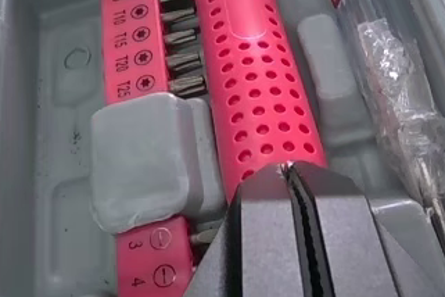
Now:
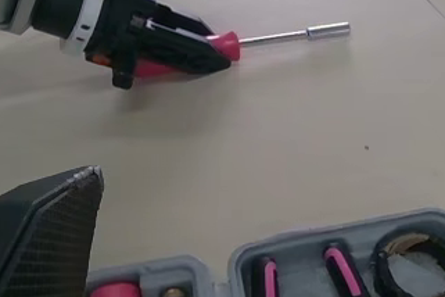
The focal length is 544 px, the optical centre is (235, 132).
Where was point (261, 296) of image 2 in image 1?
out of view
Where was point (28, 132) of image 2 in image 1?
out of view
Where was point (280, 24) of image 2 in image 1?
out of view
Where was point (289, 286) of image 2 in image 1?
out of view
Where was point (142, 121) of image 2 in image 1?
out of view
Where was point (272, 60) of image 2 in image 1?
out of view
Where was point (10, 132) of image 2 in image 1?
out of view
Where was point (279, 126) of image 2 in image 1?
out of view
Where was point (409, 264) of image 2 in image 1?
out of view
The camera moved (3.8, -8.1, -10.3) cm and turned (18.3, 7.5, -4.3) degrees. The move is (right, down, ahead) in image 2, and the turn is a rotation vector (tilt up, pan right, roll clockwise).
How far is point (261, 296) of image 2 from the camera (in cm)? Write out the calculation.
Match in image 1: out of view, so can't triangulate
Estimated depth ≈ 24.9 cm
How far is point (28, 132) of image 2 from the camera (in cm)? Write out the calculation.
Match in image 1: out of view, so can't triangulate
Estimated depth ≈ 36.6 cm
